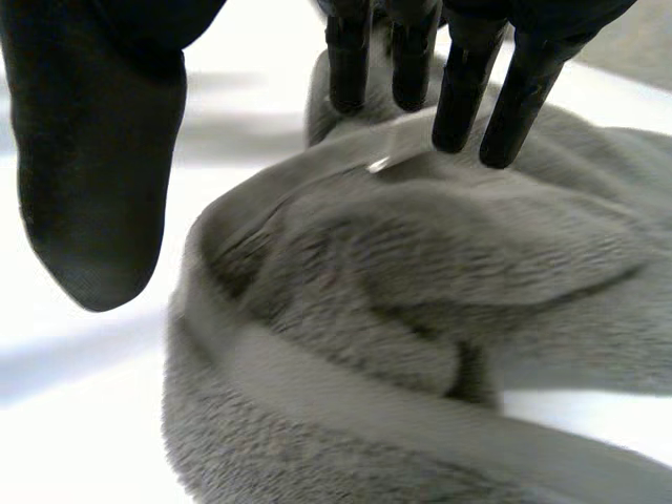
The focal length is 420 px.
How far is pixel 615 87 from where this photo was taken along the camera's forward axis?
0.657m

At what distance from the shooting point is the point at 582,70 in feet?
2.340
